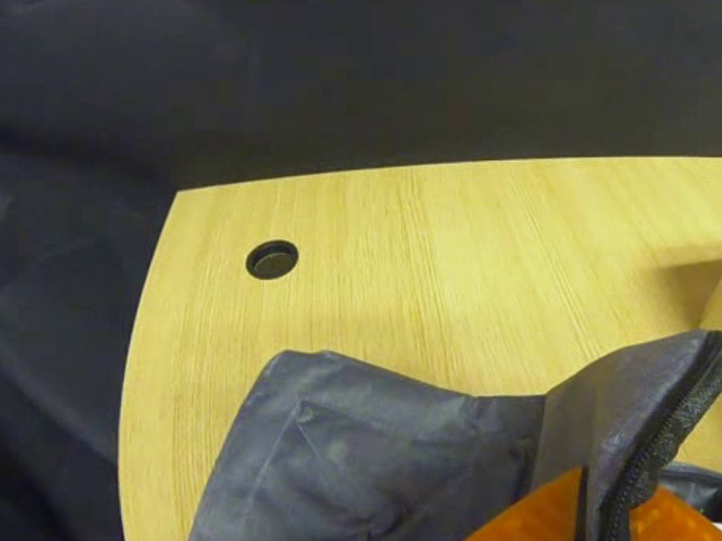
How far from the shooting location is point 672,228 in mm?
529

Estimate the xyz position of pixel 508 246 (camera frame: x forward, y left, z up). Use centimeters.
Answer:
(54.1, -16.3, 3.1)

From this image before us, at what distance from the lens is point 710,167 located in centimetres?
61.0

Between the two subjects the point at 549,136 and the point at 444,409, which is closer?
the point at 444,409

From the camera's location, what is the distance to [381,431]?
364 mm

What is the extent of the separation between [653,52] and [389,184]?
378 millimetres

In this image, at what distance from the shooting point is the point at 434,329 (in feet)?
1.559

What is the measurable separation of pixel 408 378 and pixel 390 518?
13.3 centimetres

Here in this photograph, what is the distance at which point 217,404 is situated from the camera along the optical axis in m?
0.451

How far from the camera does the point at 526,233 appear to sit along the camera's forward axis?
553 mm

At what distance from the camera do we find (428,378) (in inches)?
17.18

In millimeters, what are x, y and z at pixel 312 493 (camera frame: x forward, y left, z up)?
(337, 50, -175)

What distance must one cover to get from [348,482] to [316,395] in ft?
0.266

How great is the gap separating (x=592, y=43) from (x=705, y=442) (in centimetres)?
50.3

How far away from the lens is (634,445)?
0.340ft

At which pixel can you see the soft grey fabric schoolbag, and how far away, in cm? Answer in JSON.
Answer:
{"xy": [346, 475], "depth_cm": 34.3}

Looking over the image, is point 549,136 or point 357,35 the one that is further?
point 549,136

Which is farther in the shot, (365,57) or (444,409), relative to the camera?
(365,57)
